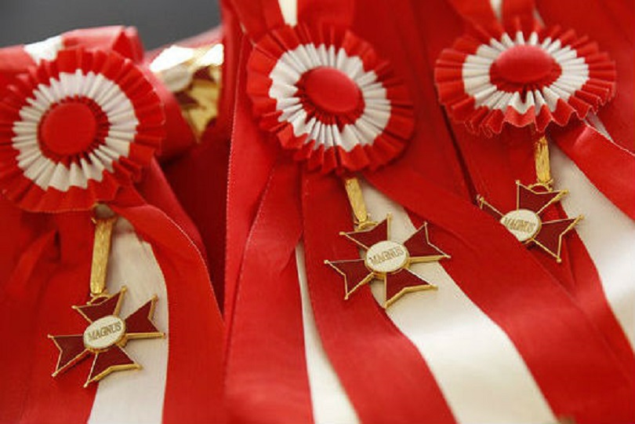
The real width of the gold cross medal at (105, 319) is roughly 0.047 m.
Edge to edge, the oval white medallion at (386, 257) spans 0.017 m.
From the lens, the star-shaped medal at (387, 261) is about 0.511 m away.
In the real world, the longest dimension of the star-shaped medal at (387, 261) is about 0.050 m.
